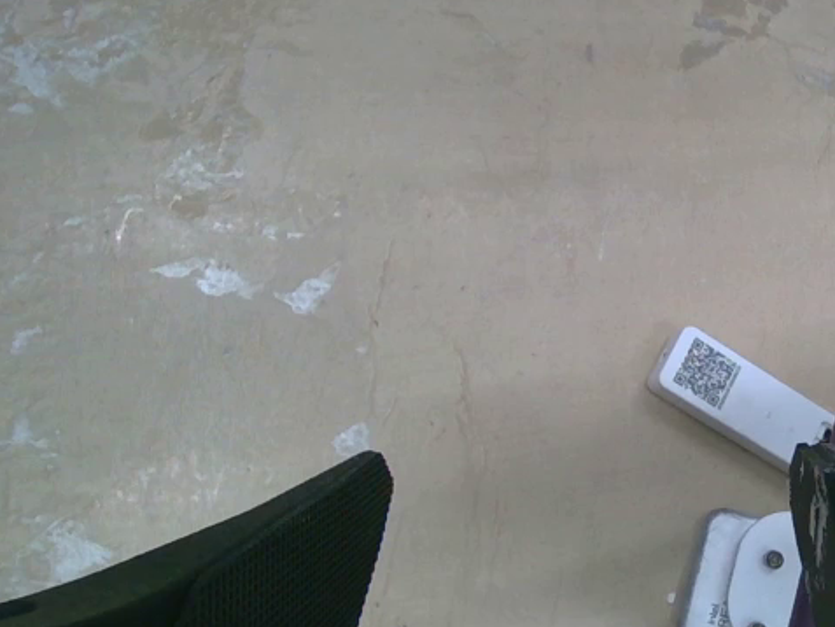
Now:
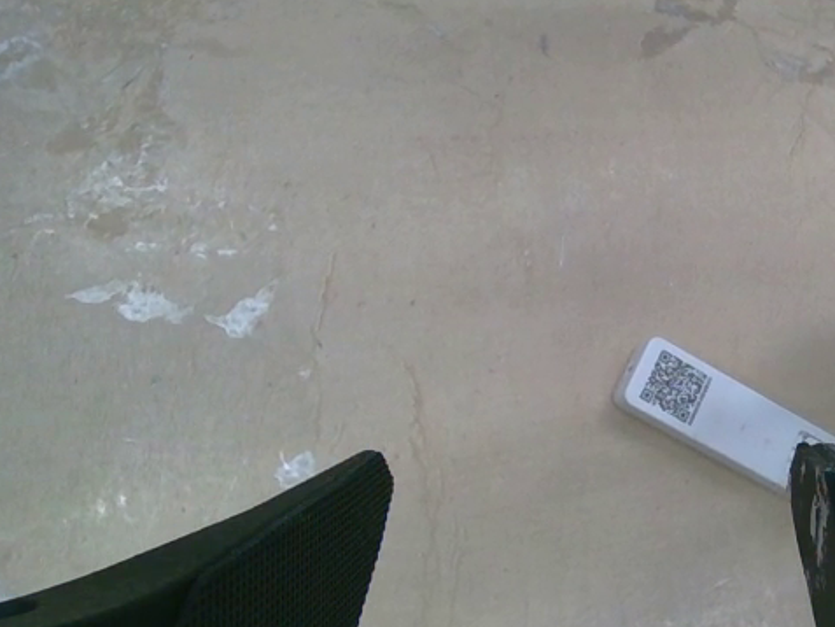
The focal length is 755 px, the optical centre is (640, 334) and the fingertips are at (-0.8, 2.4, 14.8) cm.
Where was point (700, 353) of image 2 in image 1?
[730, 343]
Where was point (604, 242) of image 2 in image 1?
[641, 239]
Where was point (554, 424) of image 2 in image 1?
[590, 406]
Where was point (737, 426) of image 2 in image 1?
[764, 413]
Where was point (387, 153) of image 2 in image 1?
[443, 149]
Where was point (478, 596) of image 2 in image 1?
[516, 565]
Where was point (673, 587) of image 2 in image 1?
[698, 566]
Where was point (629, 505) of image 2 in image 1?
[659, 486]
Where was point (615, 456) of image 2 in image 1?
[647, 439]
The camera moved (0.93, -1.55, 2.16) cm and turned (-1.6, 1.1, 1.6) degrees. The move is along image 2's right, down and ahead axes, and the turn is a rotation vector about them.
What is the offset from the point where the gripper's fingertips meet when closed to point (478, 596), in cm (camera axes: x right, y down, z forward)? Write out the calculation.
In image 1: (516, 565)
Lens distortion: small
With the camera's turn undone = (516, 565) rotated by (1.6, -1.1, -1.6) degrees = (508, 546)
Parallax in y = 546 - 596 = -50 px
Pixels from centre = 546 - 334 = 212 px
Depth = (focal length * move down - pixels from centre * move ahead) / parallax = (755 * (-1.55) - 212 * 2.16) / (-50) = (-1170.25 - 457.92) / (-50) = -1628.17 / (-50) = 32.6 cm
Right of the camera = (x - centre x) * depth / focal length = (478 - 640) * 32.6 / 755 = -7.0 cm
Down from the camera = (y - centre y) * depth / focal length = (596 - 334) * 32.6 / 755 = 11.3 cm
Offset = (right, down, depth) - fingertips = (-7.0, 11.3, 32.6) - (-0.8, 2.4, 14.8) = (-6.2, 8.9, 17.8) cm
Between the fingers? no
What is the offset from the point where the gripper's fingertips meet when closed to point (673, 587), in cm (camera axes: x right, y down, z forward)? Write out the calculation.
In image 1: (698, 566)
Lens distortion: small
With the camera's turn undone = (698, 566) rotated by (1.6, -1.1, -1.6) degrees = (689, 541)
Parallax in y = 541 - 587 = -46 px
Pixels from centre = 541 - 334 = 207 px
Depth = (focal length * move down - pixels from centre * move ahead) / parallax = (755 * (-1.55) - 207 * 2.16) / (-46) = (-1170.25 - 447.12) / (-46) = -1617.37 / (-46) = 35.2 cm
Right of the camera = (x - centre x) * depth / focal length = (673 - 640) * 35.2 / 755 = 1.5 cm
Down from the camera = (y - centre y) * depth / focal length = (587 - 334) * 35.2 / 755 = 11.8 cm
Offset = (right, down, depth) - fingertips = (1.5, 11.8, 35.2) - (-0.8, 2.4, 14.8) = (2.3, 9.4, 20.4) cm
Between the fingers? no
